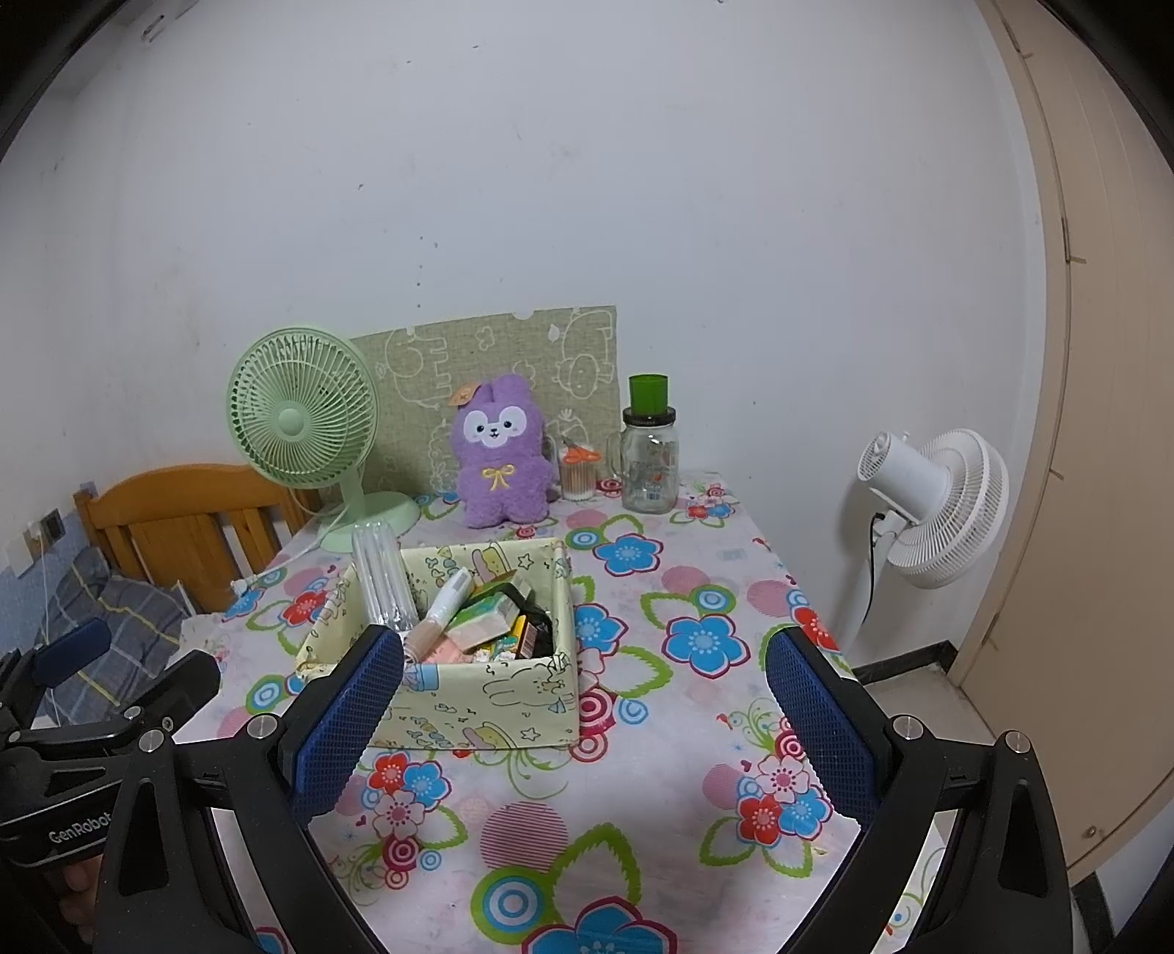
I'm about to grab the purple plush located at 503,478. How wide is it? -> 12.3 centimeters
I'd like to know which is nearer the camera: the box located at 511,704 or the white floor fan located at 943,492. -> The box
